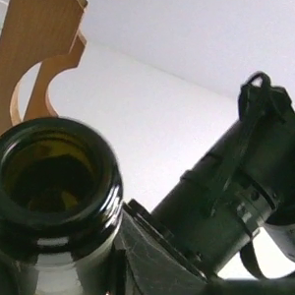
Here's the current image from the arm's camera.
[INFO] camera range to the wine bottle at column 51, row 177: 105 mm
[INFO] the point at column 234, row 32 observed depth: 759 mm
[INFO] the point at column 121, row 249–the wine bottle at column 51, row 177 distance: 25 mm
[INFO] the point at column 183, row 64 or the point at column 268, row 207 farther away: the point at column 183, row 64
